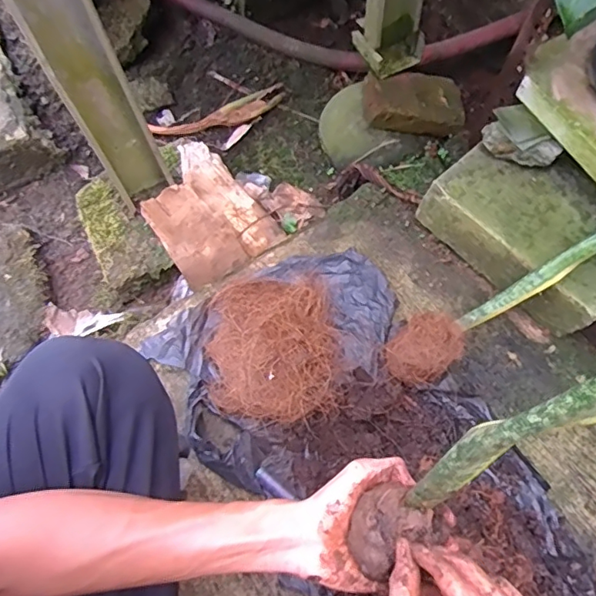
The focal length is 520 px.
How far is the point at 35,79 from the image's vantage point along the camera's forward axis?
3.049ft

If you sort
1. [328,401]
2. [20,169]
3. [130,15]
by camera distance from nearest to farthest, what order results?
[328,401] < [20,169] < [130,15]

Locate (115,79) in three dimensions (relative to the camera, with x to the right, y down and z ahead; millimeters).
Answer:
(-219, -263, 621)

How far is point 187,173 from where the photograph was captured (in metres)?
0.776

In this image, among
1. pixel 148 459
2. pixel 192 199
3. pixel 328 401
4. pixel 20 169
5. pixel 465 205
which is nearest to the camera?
pixel 148 459

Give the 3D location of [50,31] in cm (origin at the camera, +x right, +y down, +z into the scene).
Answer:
(-26.3, -28.3, 54.7)

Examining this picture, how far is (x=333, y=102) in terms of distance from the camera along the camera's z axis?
0.875 metres

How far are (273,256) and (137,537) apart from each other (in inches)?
17.02

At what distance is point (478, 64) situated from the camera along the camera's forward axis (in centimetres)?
99.5

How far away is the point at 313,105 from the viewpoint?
0.955 meters

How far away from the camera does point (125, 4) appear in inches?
37.68

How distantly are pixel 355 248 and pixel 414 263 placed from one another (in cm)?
8.5

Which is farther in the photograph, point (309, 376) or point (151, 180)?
point (151, 180)

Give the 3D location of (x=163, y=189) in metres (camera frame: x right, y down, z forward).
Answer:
(-0.205, -0.166, 0.786)

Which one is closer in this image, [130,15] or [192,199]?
[192,199]

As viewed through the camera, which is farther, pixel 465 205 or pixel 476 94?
pixel 476 94

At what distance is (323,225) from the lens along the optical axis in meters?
0.748

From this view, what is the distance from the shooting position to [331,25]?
3.447 feet

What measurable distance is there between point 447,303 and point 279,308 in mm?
240

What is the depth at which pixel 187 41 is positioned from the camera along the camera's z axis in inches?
39.55

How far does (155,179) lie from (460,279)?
0.466 metres

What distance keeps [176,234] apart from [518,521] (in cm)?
57.0

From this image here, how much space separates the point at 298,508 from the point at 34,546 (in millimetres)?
184
